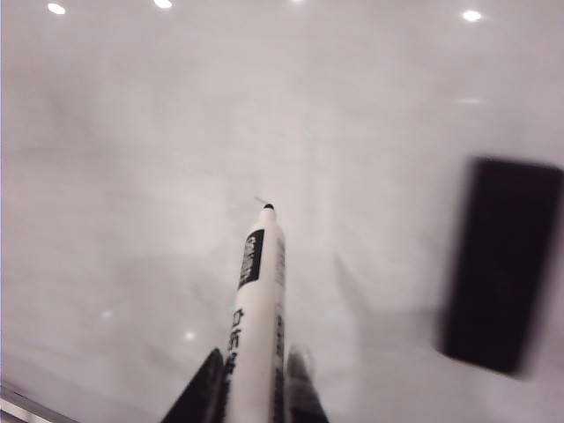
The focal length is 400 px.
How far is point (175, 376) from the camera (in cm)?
39.1
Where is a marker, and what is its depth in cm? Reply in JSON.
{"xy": [256, 291], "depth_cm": 11.6}
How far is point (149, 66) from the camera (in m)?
0.324
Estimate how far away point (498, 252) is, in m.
0.231
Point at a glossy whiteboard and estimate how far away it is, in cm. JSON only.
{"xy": [176, 132], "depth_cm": 32.7}
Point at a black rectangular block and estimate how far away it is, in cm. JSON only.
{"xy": [502, 273], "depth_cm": 23.1}
